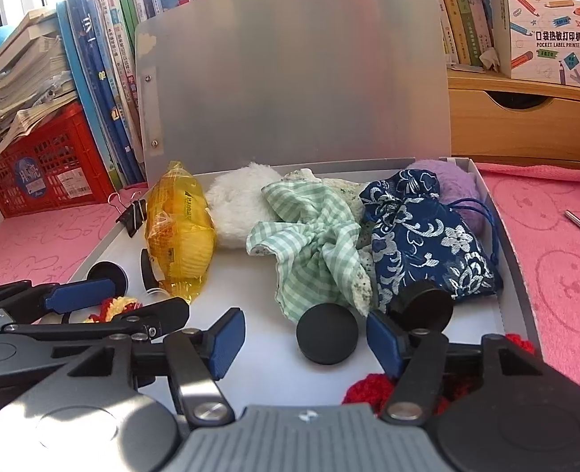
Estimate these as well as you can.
<question>Which one's further back, the surface at column 486, row 303 or the surface at column 67, row 357?
a: the surface at column 67, row 357 b: the surface at column 486, row 303</question>
<answer>b</answer>
<question>Please compute the straight-line distance between the flat black round disc seen at column 327, row 339 and the surface at column 173, row 119.
a: 0.28 m b: 0.81 m c: 0.16 m d: 0.48 m</question>
<answer>a</answer>
<question>Could you estimate how far the flat black round disc seen at column 327, row 339 is from the camera?
a: 0.17 m b: 0.10 m</question>
<answer>a</answer>
